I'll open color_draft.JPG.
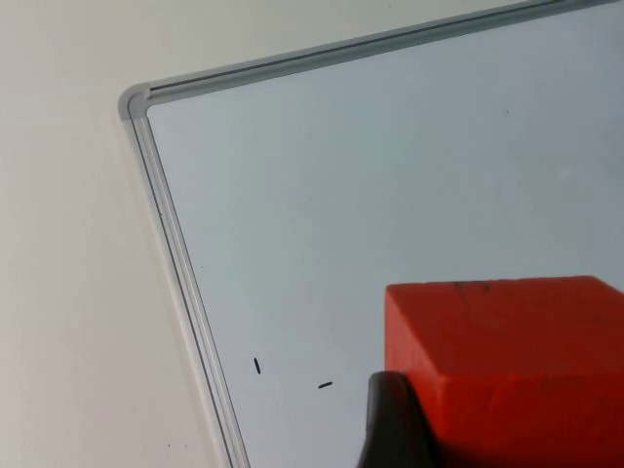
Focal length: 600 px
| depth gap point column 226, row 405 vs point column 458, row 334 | 0.257 m. |
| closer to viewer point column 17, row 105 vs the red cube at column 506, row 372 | The red cube at column 506, row 372. |
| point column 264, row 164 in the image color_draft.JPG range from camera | 0.424 m. |
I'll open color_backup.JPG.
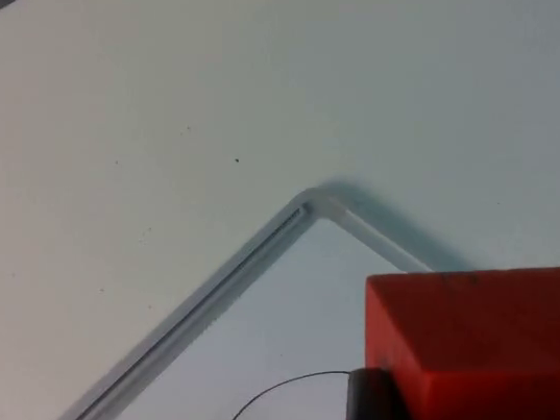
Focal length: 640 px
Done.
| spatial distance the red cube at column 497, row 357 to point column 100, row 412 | 0.216 m. |
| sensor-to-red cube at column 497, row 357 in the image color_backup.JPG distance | 0.103 m. |
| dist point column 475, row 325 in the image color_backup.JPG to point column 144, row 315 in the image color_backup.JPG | 0.222 m. |
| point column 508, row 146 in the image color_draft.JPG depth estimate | 0.457 m. |
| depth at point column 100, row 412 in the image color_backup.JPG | 0.277 m. |
